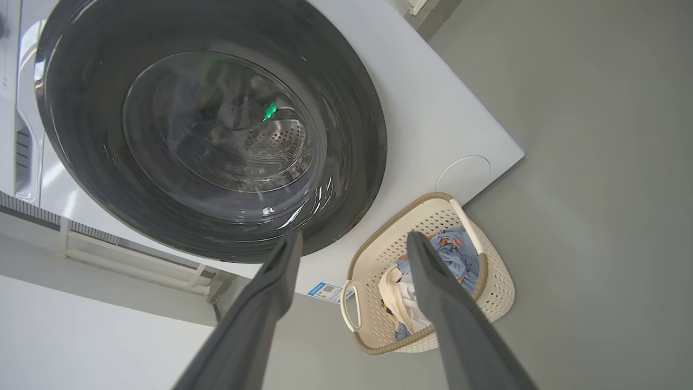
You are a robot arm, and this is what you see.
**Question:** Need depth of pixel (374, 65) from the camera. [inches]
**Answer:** 14.2 in

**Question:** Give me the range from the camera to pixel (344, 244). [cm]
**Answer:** 57.8 cm

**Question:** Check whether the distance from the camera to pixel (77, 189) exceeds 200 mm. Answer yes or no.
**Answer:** yes

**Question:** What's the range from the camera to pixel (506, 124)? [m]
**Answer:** 0.575 m

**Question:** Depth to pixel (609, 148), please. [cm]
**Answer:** 40.0 cm

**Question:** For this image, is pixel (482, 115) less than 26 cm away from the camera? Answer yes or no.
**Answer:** no

